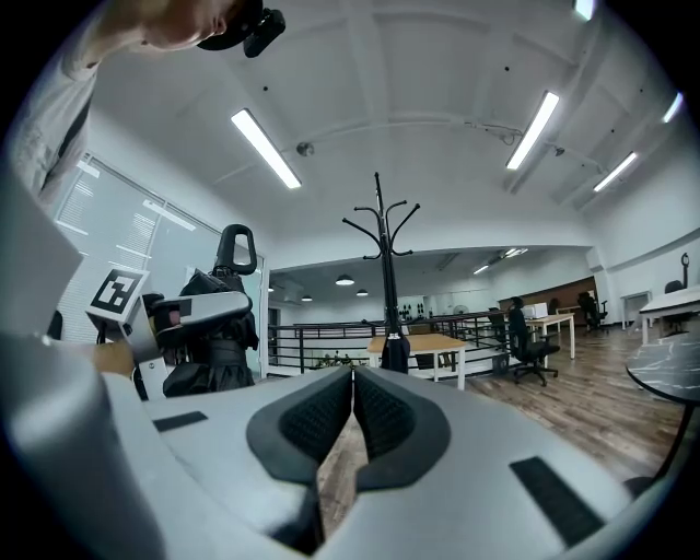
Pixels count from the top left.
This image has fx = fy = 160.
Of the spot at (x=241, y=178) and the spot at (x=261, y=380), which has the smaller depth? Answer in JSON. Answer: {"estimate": "spot at (x=241, y=178)"}
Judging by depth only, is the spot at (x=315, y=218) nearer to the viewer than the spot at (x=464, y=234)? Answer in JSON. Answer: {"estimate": false}
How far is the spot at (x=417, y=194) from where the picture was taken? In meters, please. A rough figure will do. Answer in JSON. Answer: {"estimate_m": 2.8}
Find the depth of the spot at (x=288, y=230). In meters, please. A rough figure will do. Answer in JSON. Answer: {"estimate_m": 3.5}
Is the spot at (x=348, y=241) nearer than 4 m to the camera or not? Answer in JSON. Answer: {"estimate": true}
